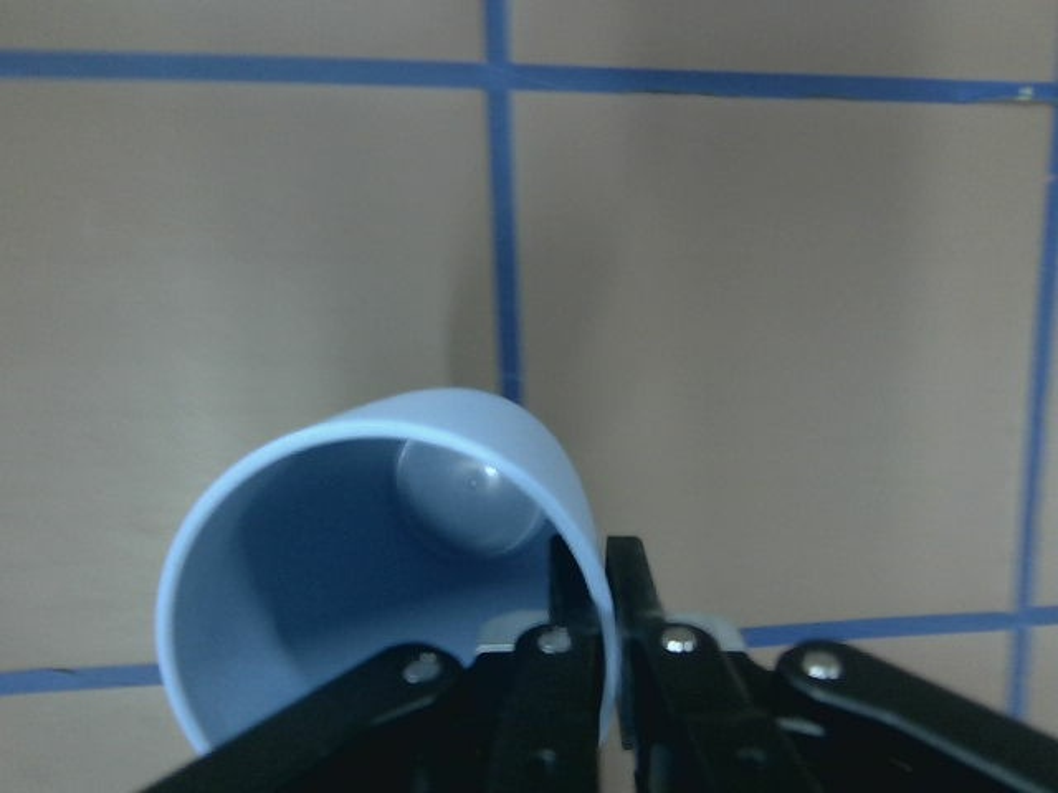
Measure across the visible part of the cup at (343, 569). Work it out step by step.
Physical size ≈ 7.8 cm
Edge pixels: (160, 575), (602, 562)
Apparent size = √((602 − 160)² + (575 − 562)²) = 442 px
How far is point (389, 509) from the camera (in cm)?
23.3
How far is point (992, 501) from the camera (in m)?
0.360
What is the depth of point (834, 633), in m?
0.362
